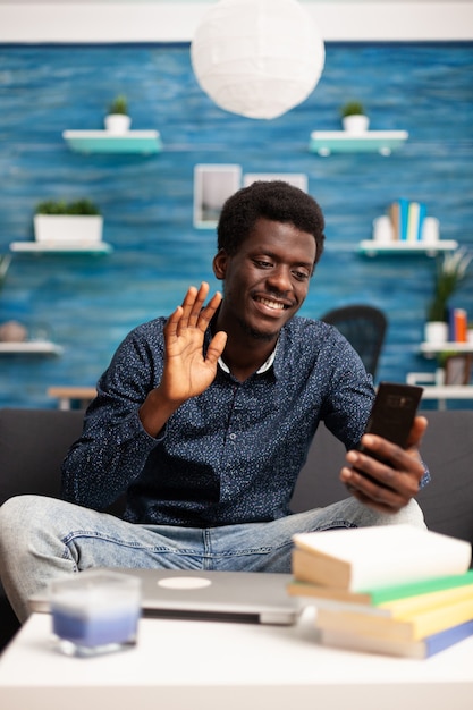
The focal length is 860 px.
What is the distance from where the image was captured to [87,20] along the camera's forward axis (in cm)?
516

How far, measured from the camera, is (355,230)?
5.14 metres

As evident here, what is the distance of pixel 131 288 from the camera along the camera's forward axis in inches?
204

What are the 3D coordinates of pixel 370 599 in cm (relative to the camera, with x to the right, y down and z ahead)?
(13, 24, 85)

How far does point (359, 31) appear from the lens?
5.13 meters

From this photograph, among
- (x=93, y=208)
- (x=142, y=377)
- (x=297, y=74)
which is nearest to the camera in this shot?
(x=142, y=377)

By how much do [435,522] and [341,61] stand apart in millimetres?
3856

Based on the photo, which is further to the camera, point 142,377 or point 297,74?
point 297,74

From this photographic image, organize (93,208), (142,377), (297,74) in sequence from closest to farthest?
(142,377)
(297,74)
(93,208)

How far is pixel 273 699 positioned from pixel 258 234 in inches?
45.9

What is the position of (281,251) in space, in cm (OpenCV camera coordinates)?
(9, -21, 177)

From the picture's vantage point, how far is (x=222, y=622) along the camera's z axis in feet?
3.20

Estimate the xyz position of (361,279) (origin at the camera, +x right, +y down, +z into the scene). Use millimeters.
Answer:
(742, -449, 5141)

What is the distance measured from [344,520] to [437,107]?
4.19m

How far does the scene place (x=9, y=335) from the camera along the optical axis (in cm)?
495

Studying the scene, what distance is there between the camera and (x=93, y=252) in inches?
201

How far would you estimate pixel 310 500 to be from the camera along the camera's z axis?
1.97m

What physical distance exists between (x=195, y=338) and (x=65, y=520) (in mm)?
377

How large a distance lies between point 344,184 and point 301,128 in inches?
16.6

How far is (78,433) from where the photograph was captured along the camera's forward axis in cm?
202

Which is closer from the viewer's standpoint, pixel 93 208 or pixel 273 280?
pixel 273 280

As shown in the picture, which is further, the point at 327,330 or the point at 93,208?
the point at 93,208

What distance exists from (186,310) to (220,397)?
302 millimetres
